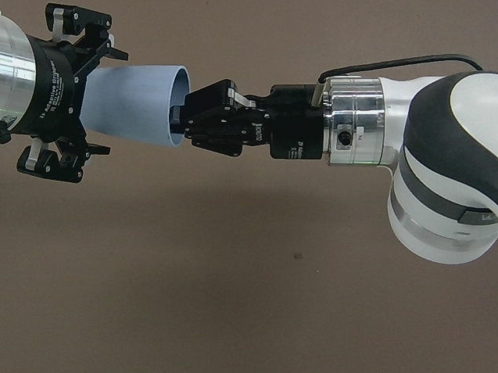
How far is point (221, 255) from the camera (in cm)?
83.8
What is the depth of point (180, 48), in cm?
86.8
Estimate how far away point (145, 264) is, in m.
0.838
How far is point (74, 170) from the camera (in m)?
0.467
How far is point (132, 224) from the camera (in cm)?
84.1
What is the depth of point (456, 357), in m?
0.818
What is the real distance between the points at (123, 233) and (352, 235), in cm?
36.1
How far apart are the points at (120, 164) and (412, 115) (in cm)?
53.8
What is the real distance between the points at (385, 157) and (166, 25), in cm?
48.1
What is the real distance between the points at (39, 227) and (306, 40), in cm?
52.4
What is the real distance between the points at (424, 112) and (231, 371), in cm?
58.4
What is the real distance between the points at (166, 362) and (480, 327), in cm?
49.0
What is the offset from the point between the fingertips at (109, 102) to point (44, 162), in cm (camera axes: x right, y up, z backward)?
-3.7, -5.5, 9.3
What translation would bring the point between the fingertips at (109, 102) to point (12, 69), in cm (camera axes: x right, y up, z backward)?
-2.8, 0.7, 19.1
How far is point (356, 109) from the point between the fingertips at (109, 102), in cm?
23.4
